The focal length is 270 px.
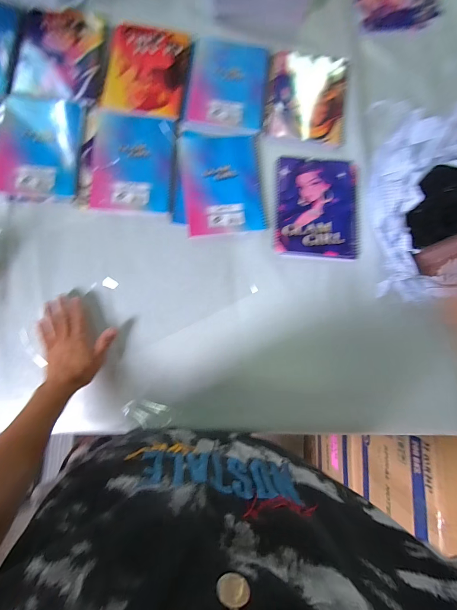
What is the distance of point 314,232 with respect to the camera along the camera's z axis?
0.52 m

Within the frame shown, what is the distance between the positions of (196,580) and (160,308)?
0.39m

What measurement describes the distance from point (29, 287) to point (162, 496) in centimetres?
45.4

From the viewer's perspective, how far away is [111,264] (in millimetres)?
494

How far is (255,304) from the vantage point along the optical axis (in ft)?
1.68

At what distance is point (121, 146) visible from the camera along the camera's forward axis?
51.8 centimetres

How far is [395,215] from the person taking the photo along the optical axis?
0.46m

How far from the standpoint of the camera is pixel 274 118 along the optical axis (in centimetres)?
55.1

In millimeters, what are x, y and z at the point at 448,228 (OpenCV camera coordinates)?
(417, -144, 512)

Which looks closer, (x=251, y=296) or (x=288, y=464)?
(x=288, y=464)

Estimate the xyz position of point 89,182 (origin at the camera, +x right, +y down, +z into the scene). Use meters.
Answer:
(-0.261, -0.230, 0.509)

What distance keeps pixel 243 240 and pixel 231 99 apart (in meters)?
0.29

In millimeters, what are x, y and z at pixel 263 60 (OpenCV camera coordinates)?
(73, -505, 560)

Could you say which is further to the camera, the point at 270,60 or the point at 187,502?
the point at 270,60

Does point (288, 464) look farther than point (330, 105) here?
No

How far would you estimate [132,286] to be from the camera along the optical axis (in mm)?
490

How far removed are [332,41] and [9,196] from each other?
28.55 inches

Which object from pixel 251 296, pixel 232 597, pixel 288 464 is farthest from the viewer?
pixel 251 296

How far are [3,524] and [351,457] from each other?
0.83 meters

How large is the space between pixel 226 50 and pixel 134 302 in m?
0.55

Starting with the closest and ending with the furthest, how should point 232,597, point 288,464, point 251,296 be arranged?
point 232,597, point 288,464, point 251,296

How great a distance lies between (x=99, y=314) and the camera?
47.6 cm

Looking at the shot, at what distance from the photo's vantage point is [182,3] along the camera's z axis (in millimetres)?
561
